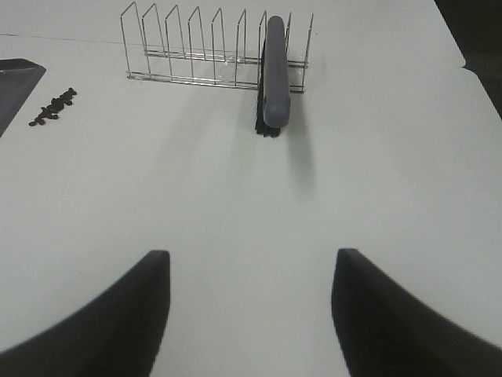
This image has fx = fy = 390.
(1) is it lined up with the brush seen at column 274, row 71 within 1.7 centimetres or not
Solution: no
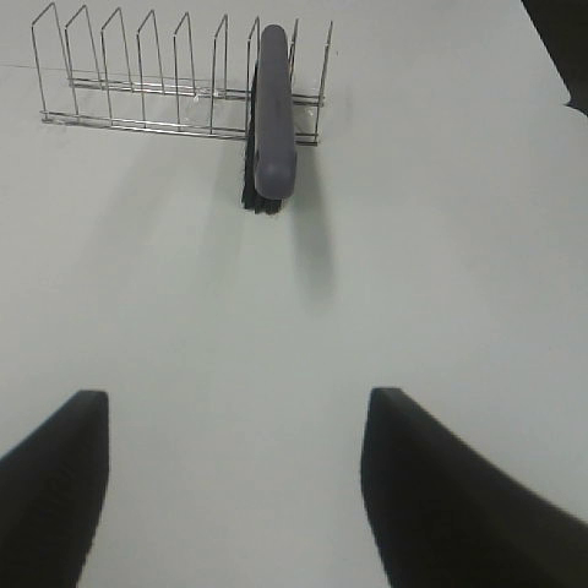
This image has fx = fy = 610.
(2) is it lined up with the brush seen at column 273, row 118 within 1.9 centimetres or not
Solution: no
